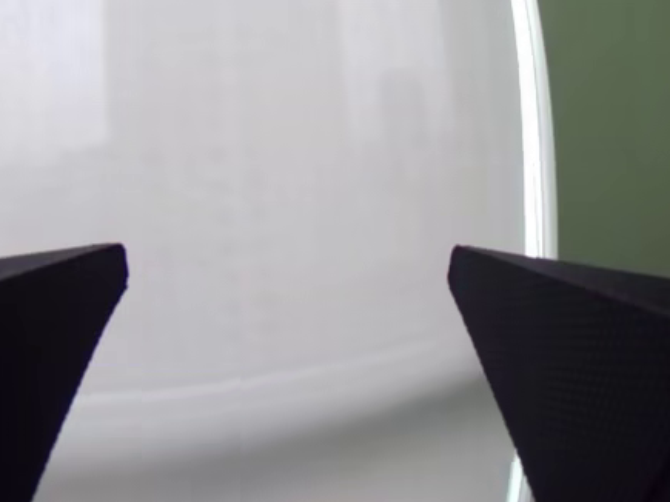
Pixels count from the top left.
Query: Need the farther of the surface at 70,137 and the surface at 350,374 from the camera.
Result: It would be the surface at 350,374.
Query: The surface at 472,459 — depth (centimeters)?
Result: Estimated at 74.8 cm.
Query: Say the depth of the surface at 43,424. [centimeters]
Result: The depth is 7.4 cm.
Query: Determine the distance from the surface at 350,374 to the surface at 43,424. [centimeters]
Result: Best guess: 58.8 cm.
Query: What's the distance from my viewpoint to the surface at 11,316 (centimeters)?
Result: 6.5 cm or so.
